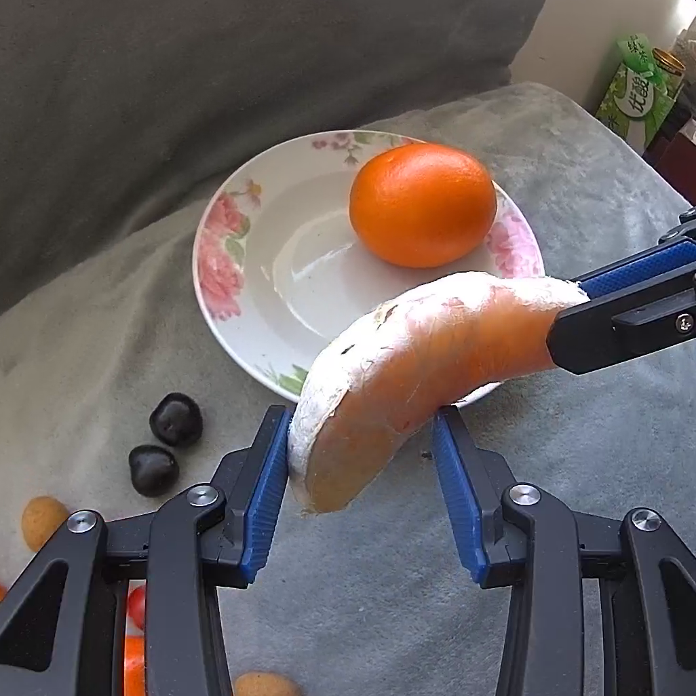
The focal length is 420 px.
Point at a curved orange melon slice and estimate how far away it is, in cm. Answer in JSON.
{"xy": [427, 346], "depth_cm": 10.3}
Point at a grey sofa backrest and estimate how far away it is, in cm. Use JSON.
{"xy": [169, 28], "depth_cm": 16.6}
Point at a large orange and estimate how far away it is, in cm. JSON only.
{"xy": [423, 204], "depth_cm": 18.7}
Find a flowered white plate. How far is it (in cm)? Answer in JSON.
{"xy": [209, 265], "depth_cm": 19.0}
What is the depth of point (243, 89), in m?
0.231
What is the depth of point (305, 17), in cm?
21.4
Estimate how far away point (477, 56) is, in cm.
33.0
